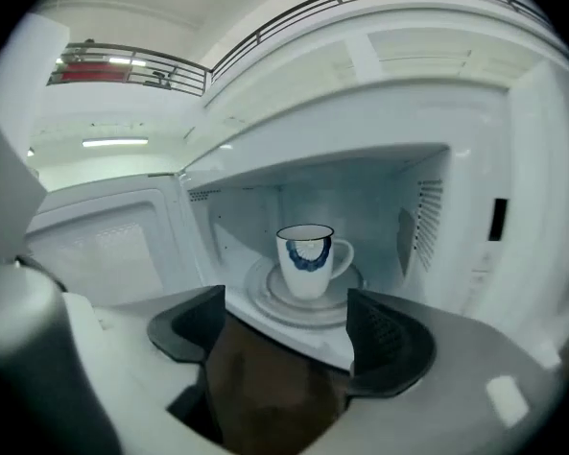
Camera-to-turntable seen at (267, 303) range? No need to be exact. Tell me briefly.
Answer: The turntable seen at (267, 303) sits about 8 inches away.
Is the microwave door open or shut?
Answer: Open
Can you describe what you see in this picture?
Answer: I see a white mug with a blue pattern standing on the glass plate inside an open white microwave, with my gripper's dark-tipped fingers in front of it.
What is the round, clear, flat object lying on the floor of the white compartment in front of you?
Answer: It is the microwave's glass turntable.
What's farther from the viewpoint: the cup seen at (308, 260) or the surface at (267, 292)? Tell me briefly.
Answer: That would be the surface at (267, 292).
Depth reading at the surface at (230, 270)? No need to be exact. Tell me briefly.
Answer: Its depth is about 10 inches.
